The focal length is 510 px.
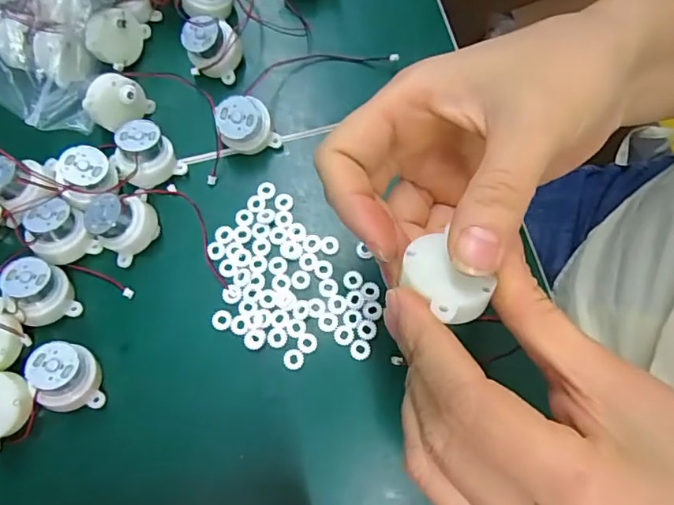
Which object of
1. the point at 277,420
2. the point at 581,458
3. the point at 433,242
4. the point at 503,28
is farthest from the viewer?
the point at 503,28

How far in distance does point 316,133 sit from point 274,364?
0.456 ft

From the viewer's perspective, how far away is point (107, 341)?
0.274m

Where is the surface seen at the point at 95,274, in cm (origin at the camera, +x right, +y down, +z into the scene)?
(-13.5, 1.2, 28.5)

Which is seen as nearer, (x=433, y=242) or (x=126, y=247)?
(x=433, y=242)

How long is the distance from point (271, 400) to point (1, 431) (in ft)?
0.422

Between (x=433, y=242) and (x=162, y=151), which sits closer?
(x=433, y=242)

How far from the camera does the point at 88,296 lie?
281 millimetres

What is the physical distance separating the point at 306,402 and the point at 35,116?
228 mm

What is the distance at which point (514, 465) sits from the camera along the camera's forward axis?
138 millimetres

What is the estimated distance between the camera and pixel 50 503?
0.251 m

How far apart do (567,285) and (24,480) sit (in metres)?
0.353

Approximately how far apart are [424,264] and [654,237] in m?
0.226

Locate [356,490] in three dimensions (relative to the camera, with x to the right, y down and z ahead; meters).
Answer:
(0.010, 0.119, 0.257)

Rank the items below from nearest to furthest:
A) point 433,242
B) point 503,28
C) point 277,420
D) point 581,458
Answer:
1. point 581,458
2. point 433,242
3. point 277,420
4. point 503,28

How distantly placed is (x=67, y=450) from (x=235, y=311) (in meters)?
0.109

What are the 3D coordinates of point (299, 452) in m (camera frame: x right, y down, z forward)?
(-0.019, 0.103, 0.263)

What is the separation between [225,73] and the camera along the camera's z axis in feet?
1.039

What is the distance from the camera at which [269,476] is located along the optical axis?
25.9 centimetres

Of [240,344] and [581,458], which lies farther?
[240,344]

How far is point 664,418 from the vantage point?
6.32 inches

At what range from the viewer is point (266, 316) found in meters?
0.277

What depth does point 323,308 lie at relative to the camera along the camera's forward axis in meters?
0.278
